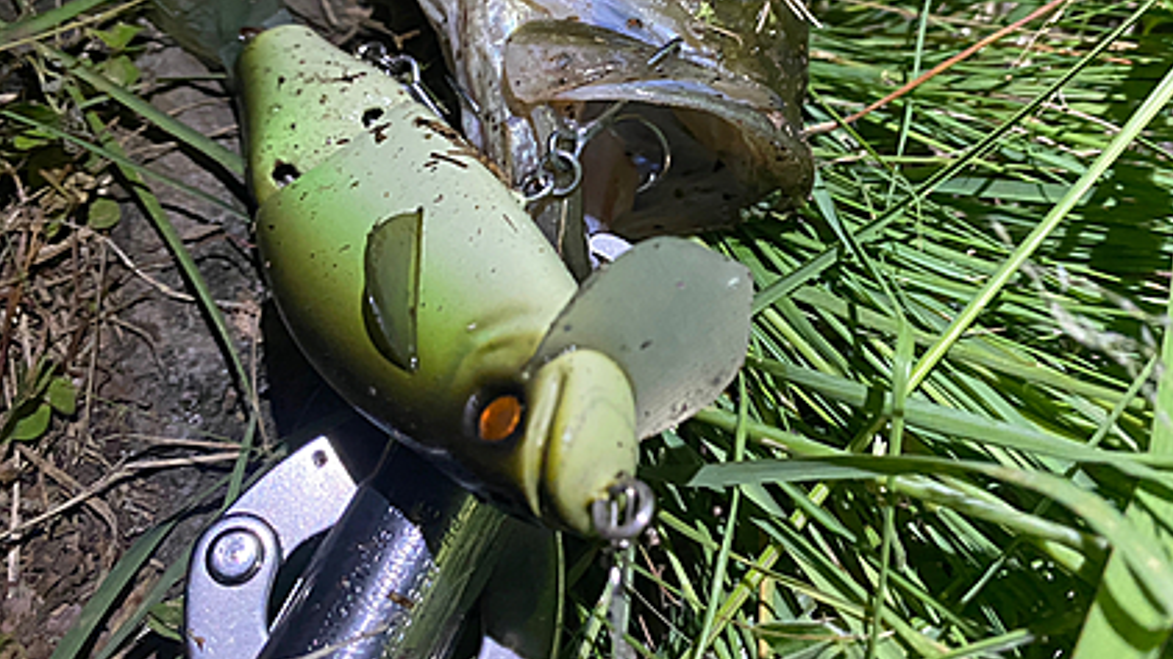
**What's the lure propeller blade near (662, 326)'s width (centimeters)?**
about 3.0 cm

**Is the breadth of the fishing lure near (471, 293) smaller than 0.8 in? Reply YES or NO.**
NO

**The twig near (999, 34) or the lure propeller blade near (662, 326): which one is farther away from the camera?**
the twig

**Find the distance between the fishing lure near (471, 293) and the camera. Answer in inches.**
about 7.8 in

